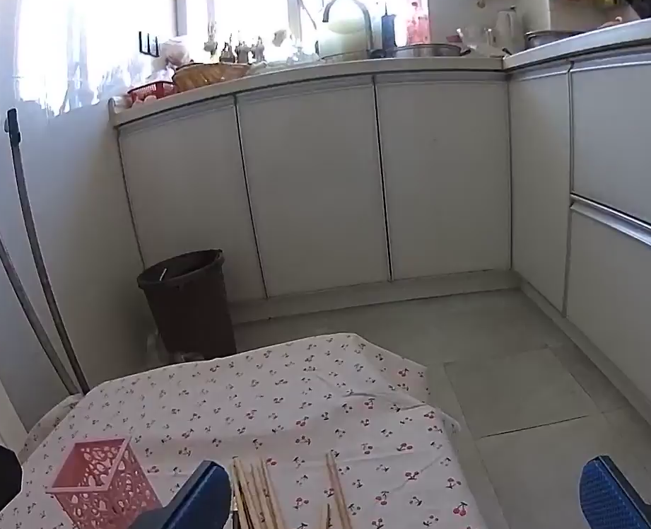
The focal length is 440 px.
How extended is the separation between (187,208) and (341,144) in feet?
1.629

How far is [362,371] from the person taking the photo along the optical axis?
0.567 m

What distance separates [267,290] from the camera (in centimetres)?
138.3

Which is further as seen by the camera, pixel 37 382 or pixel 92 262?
pixel 92 262

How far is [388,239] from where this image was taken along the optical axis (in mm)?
1323

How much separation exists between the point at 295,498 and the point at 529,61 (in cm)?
109.4

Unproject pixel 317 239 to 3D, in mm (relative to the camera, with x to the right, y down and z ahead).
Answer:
(-27, -76, 1326)

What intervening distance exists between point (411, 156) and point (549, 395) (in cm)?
76.7

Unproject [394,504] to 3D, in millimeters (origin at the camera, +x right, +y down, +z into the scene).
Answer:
(57, 218, 351)

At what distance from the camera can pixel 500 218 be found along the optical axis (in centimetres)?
128.4

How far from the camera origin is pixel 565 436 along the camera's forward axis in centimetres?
69.7

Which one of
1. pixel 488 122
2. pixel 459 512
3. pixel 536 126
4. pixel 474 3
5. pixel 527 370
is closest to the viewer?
pixel 459 512

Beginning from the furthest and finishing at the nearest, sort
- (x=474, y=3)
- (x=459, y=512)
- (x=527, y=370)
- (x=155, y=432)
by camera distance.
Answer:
1. (x=474, y=3)
2. (x=527, y=370)
3. (x=155, y=432)
4. (x=459, y=512)

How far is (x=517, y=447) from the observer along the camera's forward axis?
2.306 ft

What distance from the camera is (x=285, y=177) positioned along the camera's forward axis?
4.157 feet

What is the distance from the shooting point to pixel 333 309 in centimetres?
141.3

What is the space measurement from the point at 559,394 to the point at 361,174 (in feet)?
2.648

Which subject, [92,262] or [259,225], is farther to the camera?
[259,225]

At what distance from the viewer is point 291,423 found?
0.481 metres

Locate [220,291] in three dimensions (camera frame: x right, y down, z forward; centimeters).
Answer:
(-29.0, 6.7, 117.3)

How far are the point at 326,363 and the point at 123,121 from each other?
1.061 metres

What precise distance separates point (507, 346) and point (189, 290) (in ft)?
2.752
